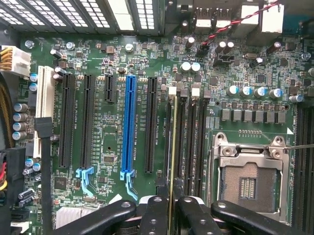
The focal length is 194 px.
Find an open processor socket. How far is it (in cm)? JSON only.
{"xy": [247, 180], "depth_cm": 18.3}
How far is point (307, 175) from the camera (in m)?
0.182
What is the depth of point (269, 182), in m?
0.182
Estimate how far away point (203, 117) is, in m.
0.185
